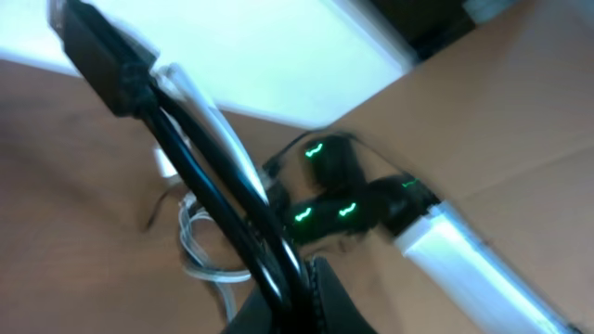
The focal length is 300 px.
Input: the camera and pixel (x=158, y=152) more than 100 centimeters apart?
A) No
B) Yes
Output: A) No
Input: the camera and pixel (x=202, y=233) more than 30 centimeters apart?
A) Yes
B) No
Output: A) Yes
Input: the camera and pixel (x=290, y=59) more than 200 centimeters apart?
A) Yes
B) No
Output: B) No
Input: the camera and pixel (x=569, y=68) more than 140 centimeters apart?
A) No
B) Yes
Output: A) No
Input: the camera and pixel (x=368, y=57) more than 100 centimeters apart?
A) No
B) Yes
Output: A) No
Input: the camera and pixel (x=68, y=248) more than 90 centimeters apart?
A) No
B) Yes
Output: A) No
